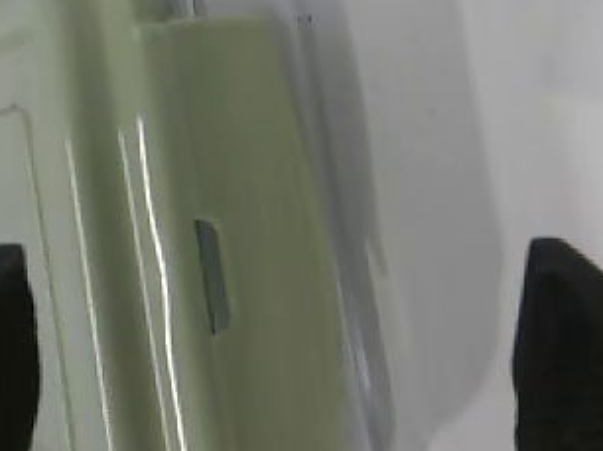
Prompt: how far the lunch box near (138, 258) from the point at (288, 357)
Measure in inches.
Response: 1.3 in

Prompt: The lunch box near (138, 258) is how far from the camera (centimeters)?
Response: 17.5 cm

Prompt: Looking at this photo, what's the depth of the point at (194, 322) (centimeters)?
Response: 17.2 cm

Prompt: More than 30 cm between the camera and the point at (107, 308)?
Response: No

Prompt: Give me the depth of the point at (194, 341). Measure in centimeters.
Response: 17.3 cm

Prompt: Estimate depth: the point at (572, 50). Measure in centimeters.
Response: 16.3 cm

